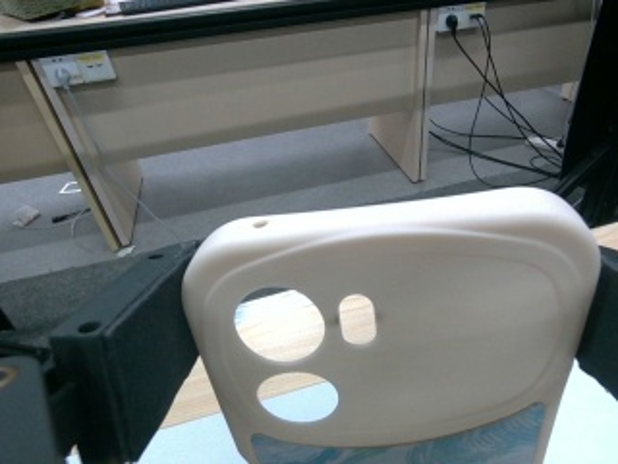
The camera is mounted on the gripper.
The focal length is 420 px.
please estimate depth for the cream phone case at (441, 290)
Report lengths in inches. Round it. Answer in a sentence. The cream phone case at (441, 290) sits 3 inches from the camera.
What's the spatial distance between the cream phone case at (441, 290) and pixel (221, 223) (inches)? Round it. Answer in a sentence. The distance from the cream phone case at (441, 290) to pixel (221, 223) is 65 inches.
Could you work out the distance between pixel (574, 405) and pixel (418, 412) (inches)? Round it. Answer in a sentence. The distance from pixel (574, 405) to pixel (418, 412) is 10 inches.
